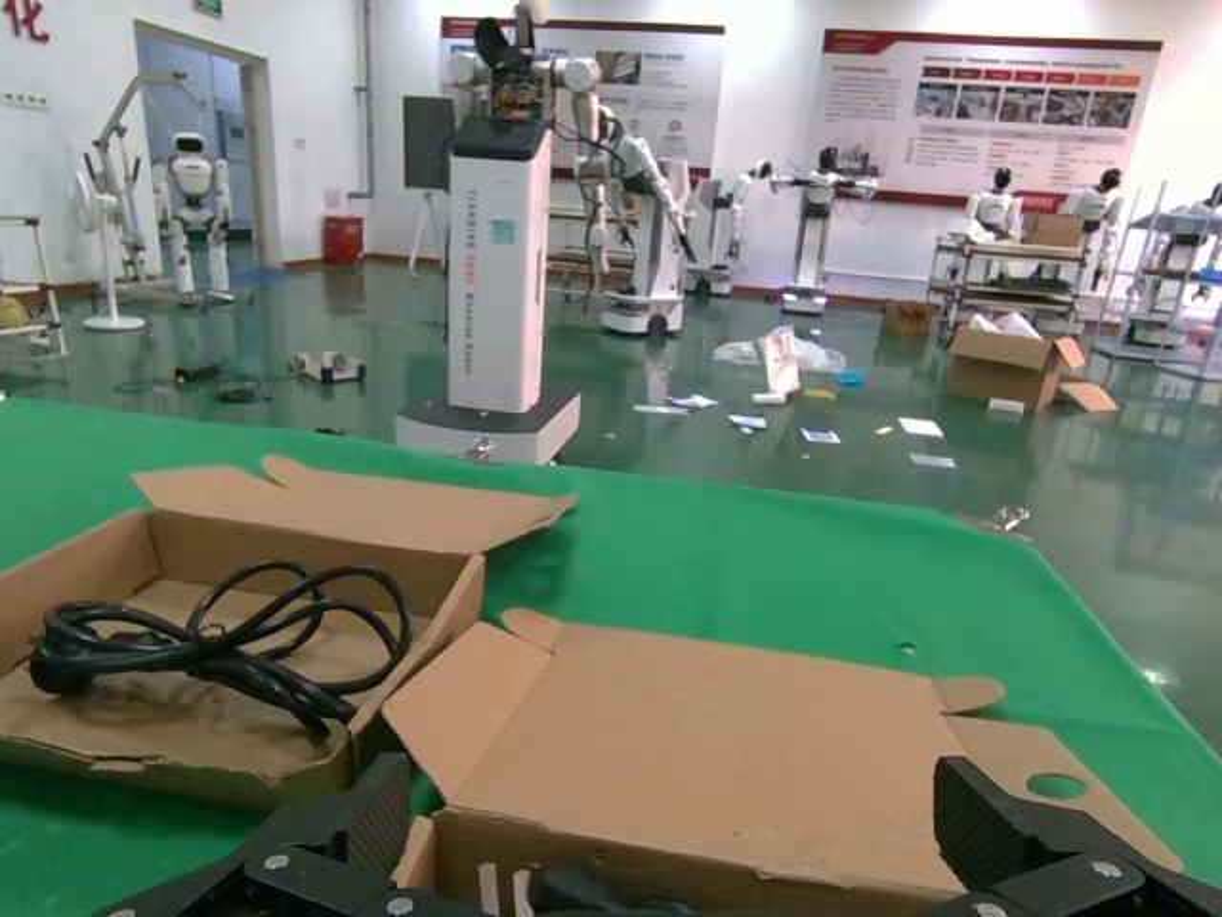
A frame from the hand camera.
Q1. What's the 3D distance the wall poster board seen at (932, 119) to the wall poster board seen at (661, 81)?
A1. 231.1 cm.

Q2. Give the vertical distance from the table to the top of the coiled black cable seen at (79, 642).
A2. 4.6 cm.

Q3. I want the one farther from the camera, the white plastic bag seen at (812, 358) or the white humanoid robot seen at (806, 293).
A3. The white humanoid robot.

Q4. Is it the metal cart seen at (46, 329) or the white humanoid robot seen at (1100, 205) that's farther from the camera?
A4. The white humanoid robot.

